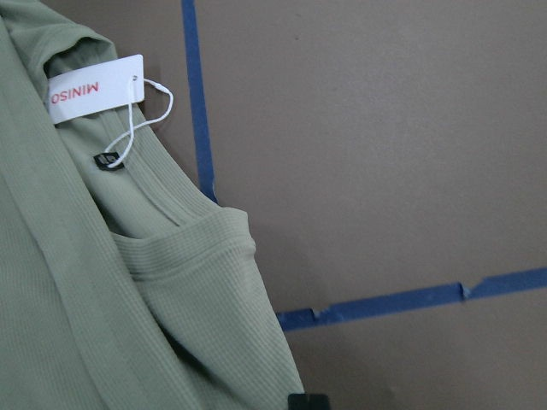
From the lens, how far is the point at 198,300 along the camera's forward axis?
18.8 cm

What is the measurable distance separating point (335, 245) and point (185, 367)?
10.0cm

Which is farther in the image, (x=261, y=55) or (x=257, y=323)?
(x=261, y=55)

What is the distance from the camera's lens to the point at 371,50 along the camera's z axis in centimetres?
26.4

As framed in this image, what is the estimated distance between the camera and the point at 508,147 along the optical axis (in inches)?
9.01

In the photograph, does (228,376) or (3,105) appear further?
(3,105)

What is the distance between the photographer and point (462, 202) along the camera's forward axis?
22.1 cm

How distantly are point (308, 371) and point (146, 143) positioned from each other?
16.8 cm

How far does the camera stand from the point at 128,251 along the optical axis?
206mm

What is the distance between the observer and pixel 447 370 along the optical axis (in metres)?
0.188

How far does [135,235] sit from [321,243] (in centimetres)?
10.5

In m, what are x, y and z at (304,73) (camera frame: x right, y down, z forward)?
(0.020, -0.087, 0.264)

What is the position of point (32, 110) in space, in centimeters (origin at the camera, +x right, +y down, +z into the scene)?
(-16.2, -6.2, 26.4)

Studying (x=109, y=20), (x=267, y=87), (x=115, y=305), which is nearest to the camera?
(x=115, y=305)

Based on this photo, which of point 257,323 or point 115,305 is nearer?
point 257,323

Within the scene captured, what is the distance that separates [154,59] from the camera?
28.5 centimetres

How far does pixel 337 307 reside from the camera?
8.18 inches

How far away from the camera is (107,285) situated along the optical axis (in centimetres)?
20.3

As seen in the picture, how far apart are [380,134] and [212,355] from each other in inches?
6.22

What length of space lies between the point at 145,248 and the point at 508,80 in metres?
0.237

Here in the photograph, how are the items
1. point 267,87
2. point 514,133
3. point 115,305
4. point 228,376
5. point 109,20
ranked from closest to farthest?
point 228,376 < point 115,305 < point 514,133 < point 267,87 < point 109,20

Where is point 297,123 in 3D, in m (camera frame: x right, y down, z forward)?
(0.014, -0.051, 0.251)

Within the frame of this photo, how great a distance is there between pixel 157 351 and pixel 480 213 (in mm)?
183
